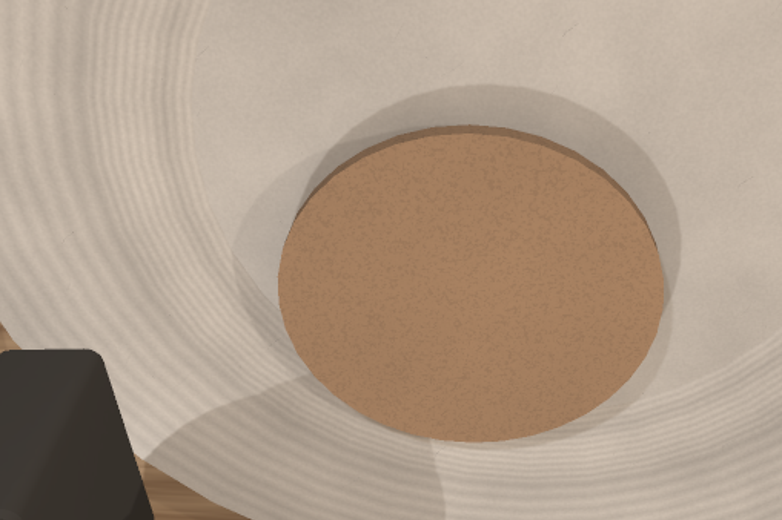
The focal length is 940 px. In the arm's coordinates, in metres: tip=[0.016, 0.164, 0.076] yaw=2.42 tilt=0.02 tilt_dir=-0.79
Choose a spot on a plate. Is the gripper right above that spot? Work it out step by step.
Plate: pixel (563, 26)
Where the gripper would land: (499, 17)
Gap right in the image ≈ 0.013 m
Gap up in the image ≈ -0.002 m
Image right, in the arm's axes = (cos(yaw), sin(yaw)) = (cos(2.42), sin(2.42)) = (-0.751, 0.661)
Image up, in the arm's axes = (-sin(yaw), cos(yaw)) = (-0.661, -0.751)
Move = gap right · image right + gap up · image up = 0.013 · (-0.751, 0.661) + (-0.002) · (-0.661, -0.751) = (-0.008, 0.010) m
New position = tip + move = (0.016, 0.164) + (-0.008, 0.010) = (0.008, 0.174) m
Length of the move = √((-0.008)² + 0.010²) = 0.013 m
Lined up (within 0.02 m)? 0.013 < 0.02, so yes
